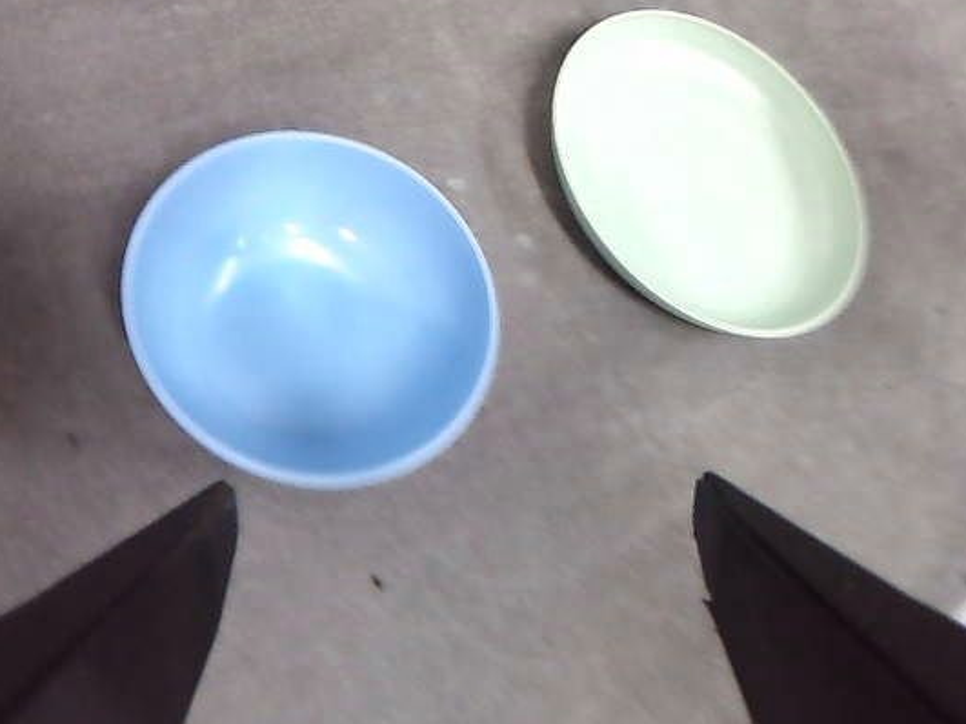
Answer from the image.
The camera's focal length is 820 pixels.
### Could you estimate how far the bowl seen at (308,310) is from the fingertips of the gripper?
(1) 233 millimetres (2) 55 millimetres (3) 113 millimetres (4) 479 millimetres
(1) 233 millimetres

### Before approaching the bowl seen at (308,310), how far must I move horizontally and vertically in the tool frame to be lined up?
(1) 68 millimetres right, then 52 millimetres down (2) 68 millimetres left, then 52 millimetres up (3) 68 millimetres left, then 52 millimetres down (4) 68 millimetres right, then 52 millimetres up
(3) 68 millimetres left, then 52 millimetres down

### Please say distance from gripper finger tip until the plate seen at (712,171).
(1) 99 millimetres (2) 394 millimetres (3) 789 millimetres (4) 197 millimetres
(2) 394 millimetres

